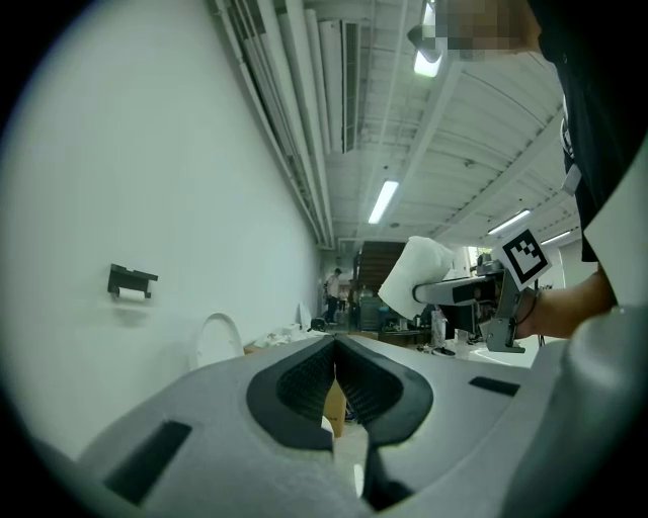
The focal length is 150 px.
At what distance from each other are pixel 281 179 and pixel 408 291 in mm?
1956

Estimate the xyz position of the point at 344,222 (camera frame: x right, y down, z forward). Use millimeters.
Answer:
(385, -859, 3431)

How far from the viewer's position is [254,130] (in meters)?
1.021

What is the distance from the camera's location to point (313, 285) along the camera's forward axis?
12.917 feet

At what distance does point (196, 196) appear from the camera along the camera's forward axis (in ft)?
2.101

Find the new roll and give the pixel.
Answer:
(415, 275)

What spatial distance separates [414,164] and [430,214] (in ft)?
5.615

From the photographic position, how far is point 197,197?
2.132 feet

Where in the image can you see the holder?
[133,281]

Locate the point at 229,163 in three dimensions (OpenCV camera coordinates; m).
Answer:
(-0.670, -0.657, 0.837)

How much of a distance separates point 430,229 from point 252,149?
12.736 ft

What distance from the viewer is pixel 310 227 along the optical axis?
10.985 ft

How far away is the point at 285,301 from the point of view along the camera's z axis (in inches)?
80.54

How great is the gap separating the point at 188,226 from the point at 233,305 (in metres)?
0.638

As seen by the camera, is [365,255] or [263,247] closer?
[263,247]

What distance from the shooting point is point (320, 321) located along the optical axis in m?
3.471

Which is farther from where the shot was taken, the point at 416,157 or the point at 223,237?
the point at 416,157

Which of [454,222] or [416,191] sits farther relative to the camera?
[454,222]

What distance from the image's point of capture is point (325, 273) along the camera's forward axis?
458.2 cm
